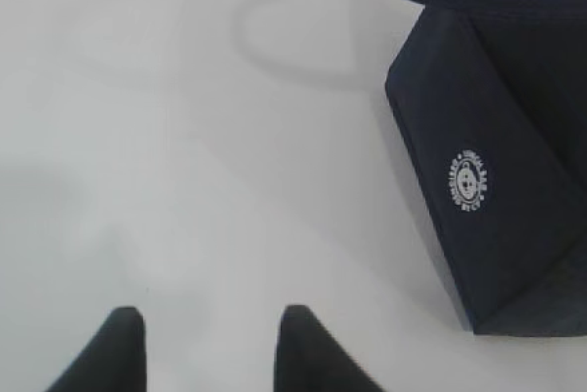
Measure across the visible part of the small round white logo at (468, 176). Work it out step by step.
True span ≈ 2.5 cm
Endpoints: (468, 150), (468, 210)
Span in the image = 210 - 150 = 60 px
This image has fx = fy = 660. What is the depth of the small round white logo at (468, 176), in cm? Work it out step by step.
Depth = focal length * true span / span in the image = 660 * 2.5 / 60 = 27.5 cm
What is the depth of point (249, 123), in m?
0.368
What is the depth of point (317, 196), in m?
0.336
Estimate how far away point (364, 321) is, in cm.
29.2
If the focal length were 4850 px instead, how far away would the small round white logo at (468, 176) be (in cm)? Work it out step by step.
Depth = focal length * true span / span in the image = 4850 * 2.5 / 60 = 202.1 cm
